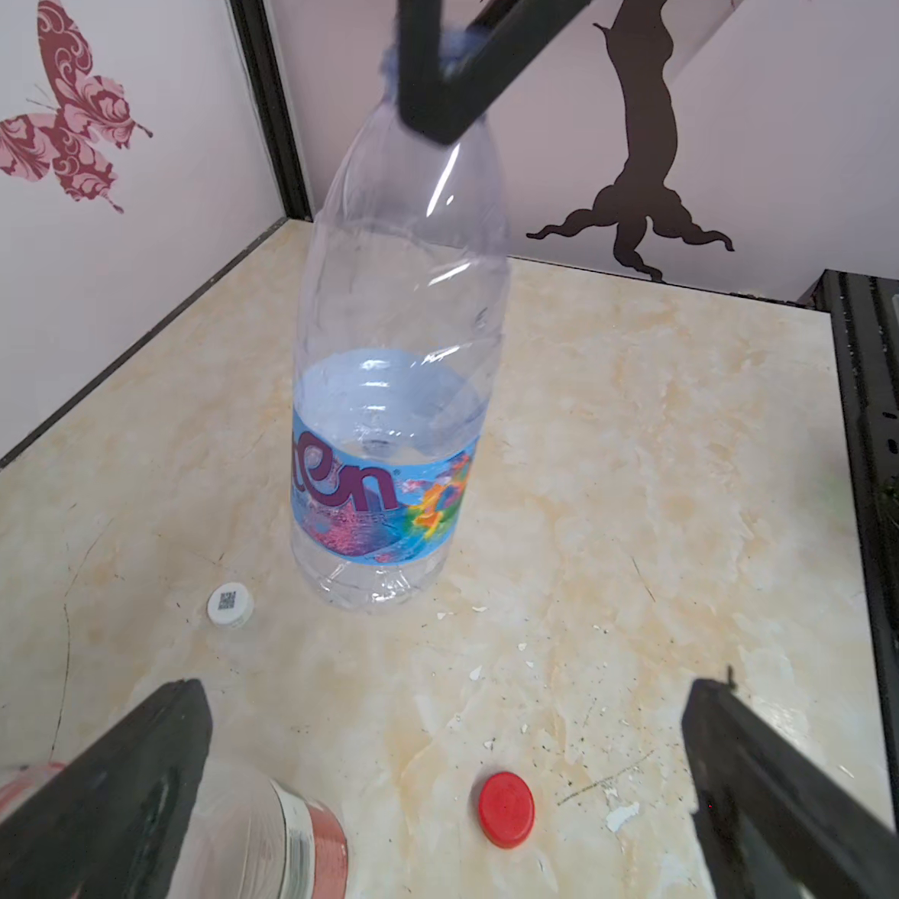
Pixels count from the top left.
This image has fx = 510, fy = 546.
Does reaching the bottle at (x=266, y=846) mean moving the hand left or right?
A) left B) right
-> A
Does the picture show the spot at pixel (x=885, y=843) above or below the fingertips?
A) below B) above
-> A
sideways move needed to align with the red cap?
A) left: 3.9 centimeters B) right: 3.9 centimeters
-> B
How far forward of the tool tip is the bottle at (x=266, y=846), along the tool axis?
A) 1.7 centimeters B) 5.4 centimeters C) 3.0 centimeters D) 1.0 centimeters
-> C
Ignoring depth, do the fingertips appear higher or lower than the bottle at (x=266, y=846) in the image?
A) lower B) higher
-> B
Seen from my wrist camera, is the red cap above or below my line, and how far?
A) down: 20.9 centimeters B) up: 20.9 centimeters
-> A
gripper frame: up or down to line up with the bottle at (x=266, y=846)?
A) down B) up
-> A
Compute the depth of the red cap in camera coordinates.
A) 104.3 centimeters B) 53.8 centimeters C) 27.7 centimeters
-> C
